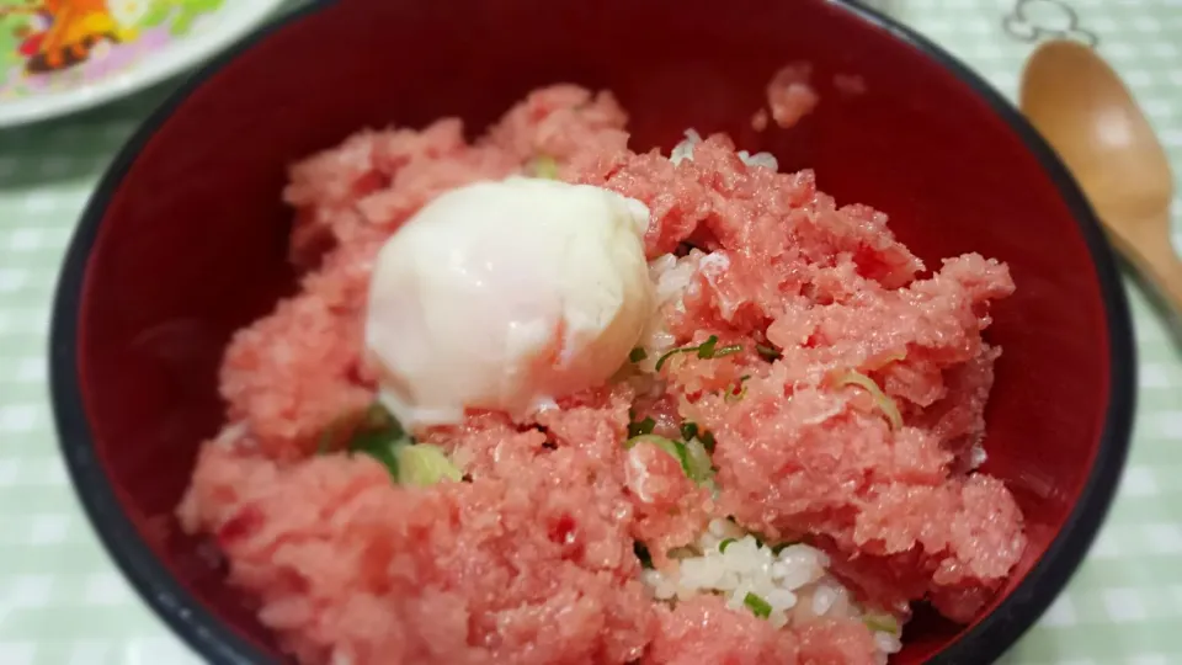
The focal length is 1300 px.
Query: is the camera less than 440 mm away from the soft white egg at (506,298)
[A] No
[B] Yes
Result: B
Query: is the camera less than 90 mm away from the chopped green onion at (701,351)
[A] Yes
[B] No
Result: B
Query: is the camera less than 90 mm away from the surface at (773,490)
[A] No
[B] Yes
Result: A
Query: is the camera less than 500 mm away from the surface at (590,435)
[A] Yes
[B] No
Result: A
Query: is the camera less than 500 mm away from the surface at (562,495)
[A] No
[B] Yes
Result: B
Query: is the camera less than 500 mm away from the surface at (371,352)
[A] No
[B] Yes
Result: B
